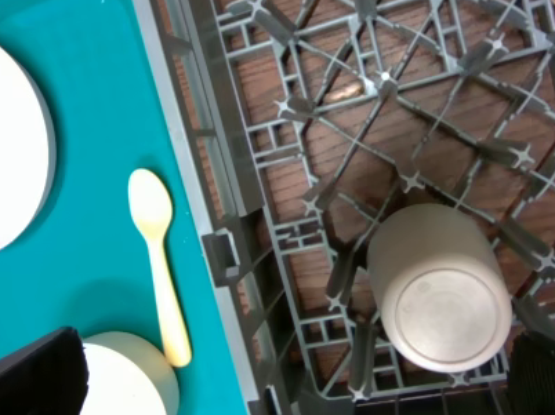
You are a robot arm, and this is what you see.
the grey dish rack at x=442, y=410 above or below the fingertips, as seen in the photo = below
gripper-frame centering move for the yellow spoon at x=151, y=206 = 11 centimeters to the left / 8 centimeters down
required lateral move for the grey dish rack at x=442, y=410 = right
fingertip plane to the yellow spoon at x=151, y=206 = 23 centimeters
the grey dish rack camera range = 29 centimeters
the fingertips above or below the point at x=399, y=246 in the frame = below
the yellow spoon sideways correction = 11 centimeters to the left
